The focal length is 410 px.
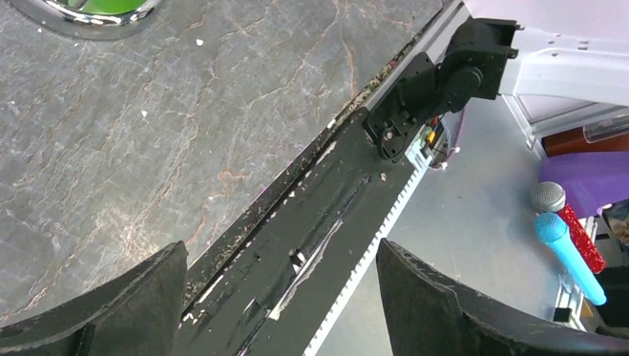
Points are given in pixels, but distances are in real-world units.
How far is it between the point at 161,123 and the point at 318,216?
185 mm

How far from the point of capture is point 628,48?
1.443 ft

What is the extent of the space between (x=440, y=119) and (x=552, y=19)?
288 millimetres

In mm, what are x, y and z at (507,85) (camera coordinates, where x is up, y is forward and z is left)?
(101, 471, -210)

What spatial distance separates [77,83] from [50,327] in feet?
0.991

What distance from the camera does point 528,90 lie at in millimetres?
470

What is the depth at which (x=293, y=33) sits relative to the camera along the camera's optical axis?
1.590 ft

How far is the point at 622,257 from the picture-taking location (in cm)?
336.9

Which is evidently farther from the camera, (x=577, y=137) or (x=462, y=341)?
(x=577, y=137)

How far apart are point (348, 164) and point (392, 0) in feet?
0.962

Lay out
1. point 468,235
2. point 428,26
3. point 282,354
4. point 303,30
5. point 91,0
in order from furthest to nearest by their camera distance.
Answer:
point 428,26 > point 468,235 > point 303,30 > point 282,354 > point 91,0

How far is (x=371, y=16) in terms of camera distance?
23.18 inches

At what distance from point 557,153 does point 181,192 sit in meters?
0.759

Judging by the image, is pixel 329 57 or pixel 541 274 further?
pixel 541 274

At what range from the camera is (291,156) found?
1.448 ft

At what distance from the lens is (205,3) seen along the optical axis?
1.364 feet

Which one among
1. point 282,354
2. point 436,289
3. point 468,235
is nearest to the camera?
point 436,289

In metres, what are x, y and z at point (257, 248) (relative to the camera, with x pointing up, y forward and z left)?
(-0.067, 0.387, 0.055)

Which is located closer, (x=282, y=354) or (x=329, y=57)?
(x=282, y=354)

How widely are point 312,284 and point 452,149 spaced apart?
1.084ft

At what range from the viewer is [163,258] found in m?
0.121

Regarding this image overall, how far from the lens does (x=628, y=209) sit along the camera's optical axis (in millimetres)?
1449

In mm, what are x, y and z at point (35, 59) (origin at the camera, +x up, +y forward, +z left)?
(90, 304, 212)
